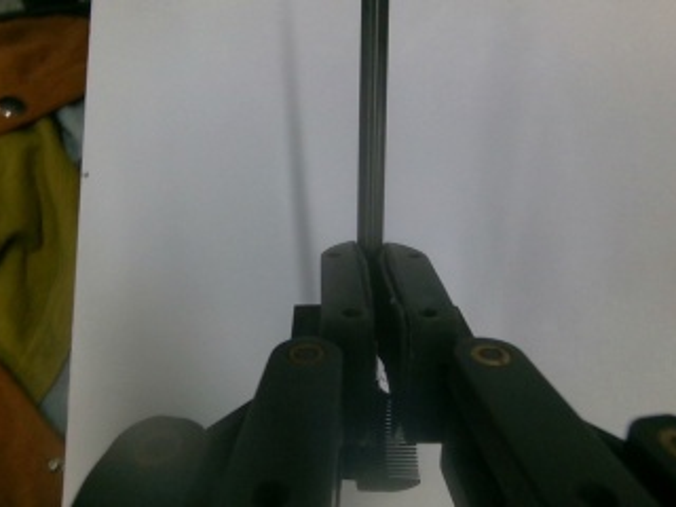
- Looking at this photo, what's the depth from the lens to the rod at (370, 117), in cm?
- 9.7 cm
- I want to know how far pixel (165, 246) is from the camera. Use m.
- 0.190 m
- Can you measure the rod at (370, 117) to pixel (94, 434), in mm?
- 164 mm
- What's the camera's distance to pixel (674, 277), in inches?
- 7.2 in
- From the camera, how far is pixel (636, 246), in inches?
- 7.3 in
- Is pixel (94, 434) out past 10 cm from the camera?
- yes
